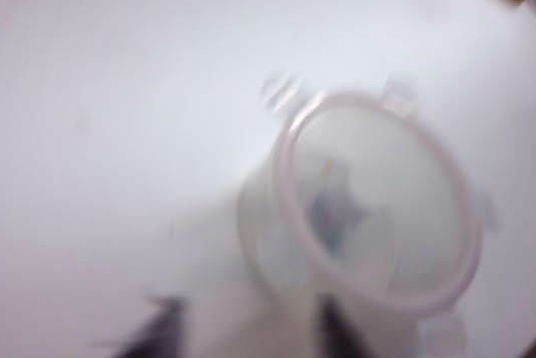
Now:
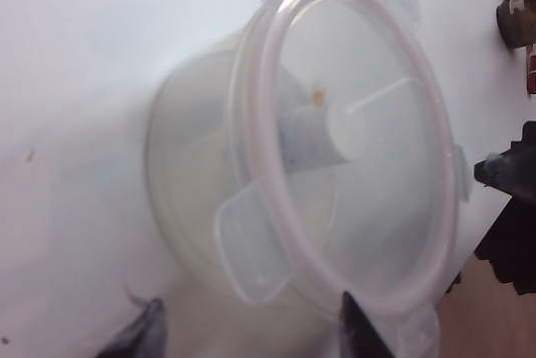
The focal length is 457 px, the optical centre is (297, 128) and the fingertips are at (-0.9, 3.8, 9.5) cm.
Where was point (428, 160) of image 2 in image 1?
[455, 203]
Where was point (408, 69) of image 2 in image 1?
[419, 141]
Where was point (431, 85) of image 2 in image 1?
[443, 148]
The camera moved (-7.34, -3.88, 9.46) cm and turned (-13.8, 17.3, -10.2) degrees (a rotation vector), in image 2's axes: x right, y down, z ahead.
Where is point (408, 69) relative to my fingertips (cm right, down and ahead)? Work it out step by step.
In image 1: (419, 141)
Lens distortion: small
Without the rotation = (419, 141) rotated by (13.8, -17.3, 10.2) degrees = (285, 40)
Disparity in x = 285 − 408 = -123 px
Pixels from centre = 285 − 297 = -12 px
Depth = (focal length × move right − pixels from centre × move ahead) ÷ disparity = (457 × (-7.34) − (-12) × 9.46) ÷ (-123) = (-3354.38 − (-113.52)) ÷ (-123) = -3240.86 ÷ (-123) = 26.3 cm
Right of the camera = (x − centre x) × depth ÷ focal length = (408 − 297) × 26.3 ÷ 457 = 6.4 cm
Down from the camera = (y − centre y) × depth ÷ focal length = (69 − 128) × 26.3 ÷ 457 = -3.4 cm
From the fingertips = (right, down, depth) − fingertips = (6.4, -3.4, 26.3) − (-0.9, 3.8, 9.5) = (7.3, -7.2, 16.8) cm
If I closed now, would that point be between the fingertips? no
